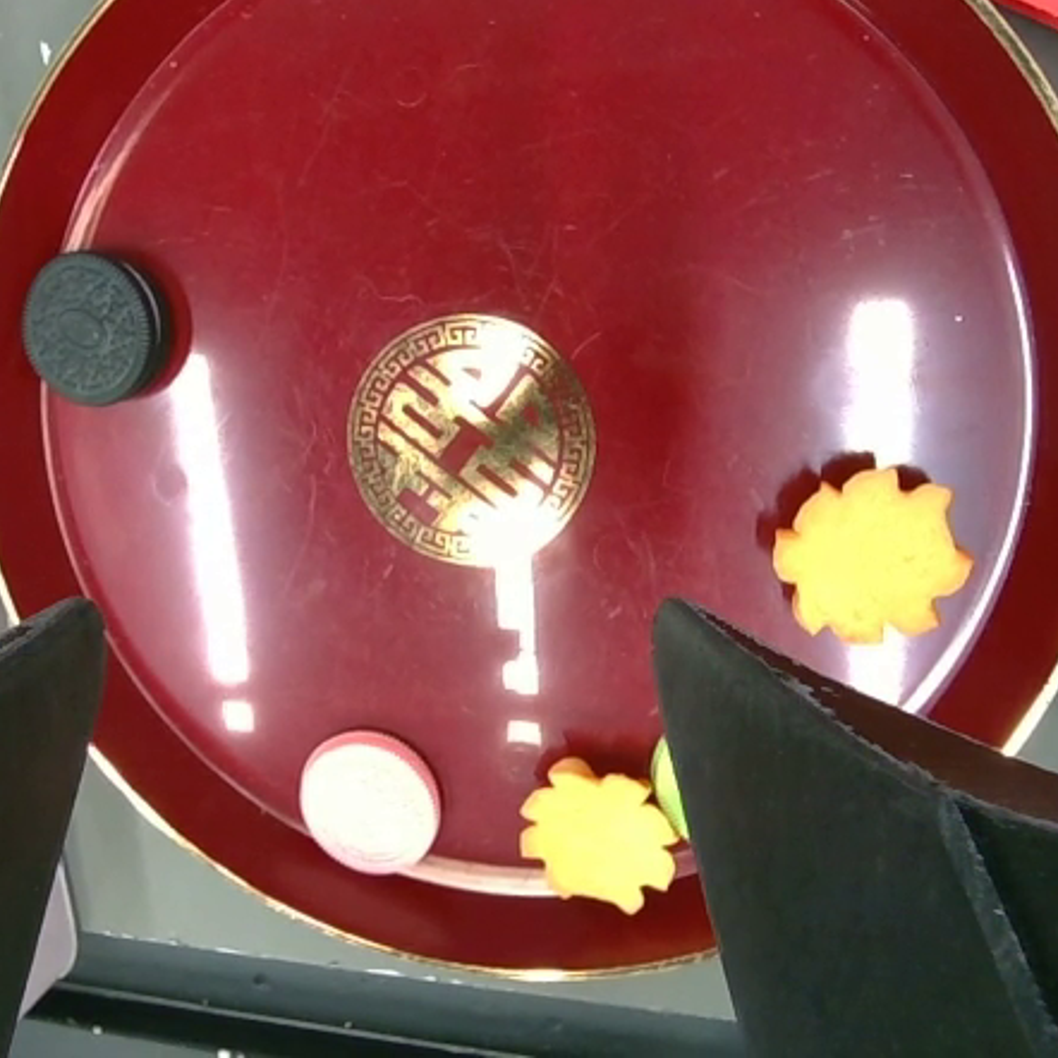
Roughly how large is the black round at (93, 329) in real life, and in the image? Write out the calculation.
True span ≈ 4.5 cm
Opposite edges: (24, 306), (163, 353)
Span in pixels = √((163 - 24)² + (353 - 306)²) = 147 px
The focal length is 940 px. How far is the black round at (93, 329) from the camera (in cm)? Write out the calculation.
Depth = focal length × true span / span in pixels = 940 × 4.5 / 147 = 28.8 cm
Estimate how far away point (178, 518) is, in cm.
29.3
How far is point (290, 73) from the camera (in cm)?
25.7
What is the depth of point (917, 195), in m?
0.22
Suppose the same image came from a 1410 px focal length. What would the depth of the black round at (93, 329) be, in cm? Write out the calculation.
Depth = focal length × true span / span in pixels = 1410 × 4.5 / 147 = 43.2 cm
